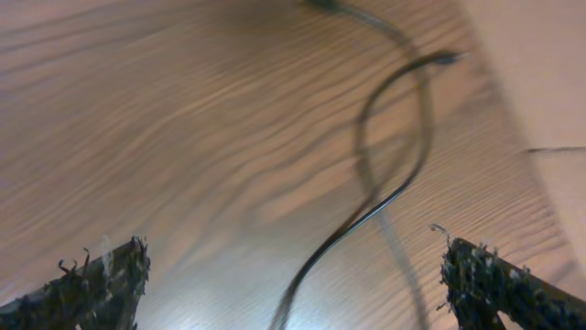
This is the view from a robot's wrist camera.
> Would you say pixel (x=477, y=200) sits under 700 millimetres away from the camera? Reply YES or NO.
YES
> What's the as-the-crow-flies distance from pixel (x=249, y=241) to pixel (x=140, y=80), in millimetres? A rough figure will do.
167
> Tell me how far into the scene pixel (x=297, y=85) sits, measured from the camera. (in millimetres) A rough figure will do.
269
> What depth does the camera see pixel (x=249, y=241) at, in millimetres? A rough figure will do.
261
> How far off is pixel (x=104, y=201) from whoever took this picture, in millimetres? A rough figure will do.
247
> Can you measure pixel (x=104, y=201) to pixel (x=477, y=200), in millimetres? A rough figure will do.
341
> depth of pixel (x=399, y=224)
(in millimetres) A rough figure will do.
279
